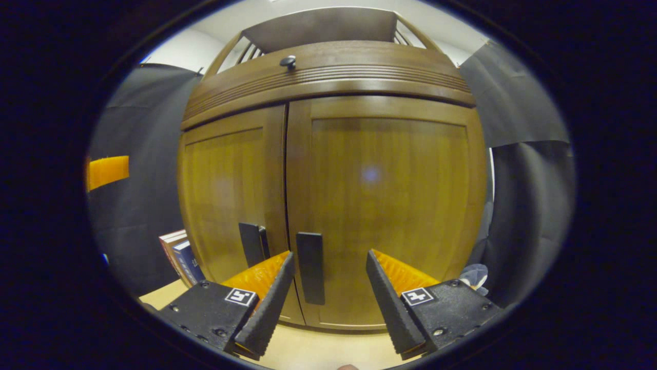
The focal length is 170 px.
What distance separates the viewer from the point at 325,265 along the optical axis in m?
0.216

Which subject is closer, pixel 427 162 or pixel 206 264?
pixel 427 162

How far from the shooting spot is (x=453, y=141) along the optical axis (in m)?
0.164

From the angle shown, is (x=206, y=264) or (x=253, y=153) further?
(x=206, y=264)

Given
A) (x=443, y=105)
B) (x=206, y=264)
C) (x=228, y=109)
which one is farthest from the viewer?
(x=206, y=264)

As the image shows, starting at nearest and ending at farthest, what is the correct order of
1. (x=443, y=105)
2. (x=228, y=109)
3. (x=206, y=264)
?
(x=443, y=105) < (x=228, y=109) < (x=206, y=264)

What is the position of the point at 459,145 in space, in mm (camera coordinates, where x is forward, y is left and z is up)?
(163, -174, 66)

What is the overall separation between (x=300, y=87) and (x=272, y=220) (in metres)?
0.219

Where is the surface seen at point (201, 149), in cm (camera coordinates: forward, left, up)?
(21.7, 22.5, 7.9)

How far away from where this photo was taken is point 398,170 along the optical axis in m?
0.184

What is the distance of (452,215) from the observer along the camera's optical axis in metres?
0.179

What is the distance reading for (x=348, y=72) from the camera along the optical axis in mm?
177

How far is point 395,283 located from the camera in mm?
85

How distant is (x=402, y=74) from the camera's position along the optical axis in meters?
0.164

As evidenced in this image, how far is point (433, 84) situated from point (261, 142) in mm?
273

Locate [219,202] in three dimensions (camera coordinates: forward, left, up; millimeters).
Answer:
(226, 181, -26)

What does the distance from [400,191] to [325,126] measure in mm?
129

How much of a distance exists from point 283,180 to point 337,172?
7.1cm

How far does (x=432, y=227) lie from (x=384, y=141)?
144mm

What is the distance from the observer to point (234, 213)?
225mm

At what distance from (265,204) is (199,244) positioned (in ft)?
0.743

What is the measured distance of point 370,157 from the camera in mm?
187

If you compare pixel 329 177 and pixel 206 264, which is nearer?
pixel 329 177
